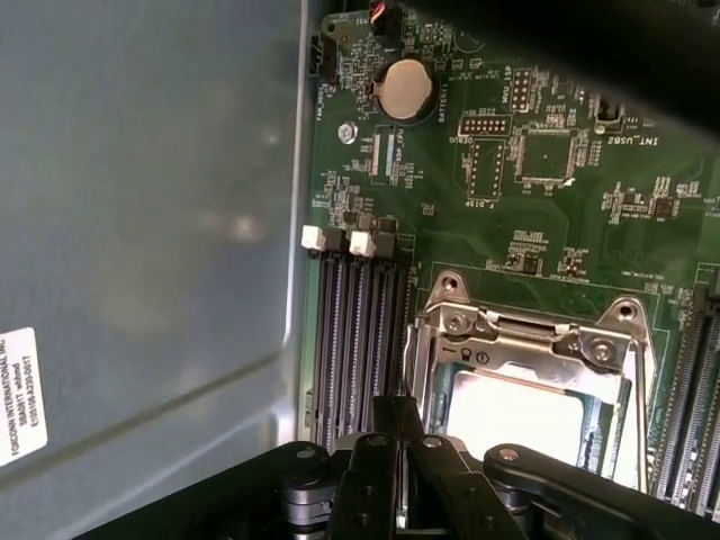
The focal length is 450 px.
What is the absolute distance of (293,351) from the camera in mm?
189

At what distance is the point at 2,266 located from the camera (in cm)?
9.1

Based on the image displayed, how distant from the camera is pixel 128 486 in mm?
128

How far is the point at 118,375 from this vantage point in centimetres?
11.9

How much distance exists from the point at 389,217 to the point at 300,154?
0.145ft

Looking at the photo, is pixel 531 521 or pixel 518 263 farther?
pixel 518 263

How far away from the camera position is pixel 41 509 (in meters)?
0.106

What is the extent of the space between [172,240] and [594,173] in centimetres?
12.8

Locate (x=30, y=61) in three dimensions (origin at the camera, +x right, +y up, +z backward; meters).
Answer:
(-0.068, 0.044, -0.090)

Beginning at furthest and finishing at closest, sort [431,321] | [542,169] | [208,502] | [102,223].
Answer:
[431,321]
[542,169]
[102,223]
[208,502]

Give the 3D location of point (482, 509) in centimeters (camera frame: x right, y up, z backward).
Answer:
(2.2, -4.3, -8.2)

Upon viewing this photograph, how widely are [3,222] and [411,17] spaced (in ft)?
0.447

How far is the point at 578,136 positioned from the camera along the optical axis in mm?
136

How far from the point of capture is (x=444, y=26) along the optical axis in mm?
149

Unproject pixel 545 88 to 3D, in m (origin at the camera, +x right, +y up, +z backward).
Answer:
(0.058, 0.059, -0.138)

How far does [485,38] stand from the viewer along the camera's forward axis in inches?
5.66

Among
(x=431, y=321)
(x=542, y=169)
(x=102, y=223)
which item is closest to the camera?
(x=102, y=223)

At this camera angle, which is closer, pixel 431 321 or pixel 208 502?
pixel 208 502

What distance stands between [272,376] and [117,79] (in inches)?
4.71

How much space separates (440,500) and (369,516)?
16mm

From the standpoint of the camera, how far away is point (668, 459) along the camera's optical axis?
5.29 inches
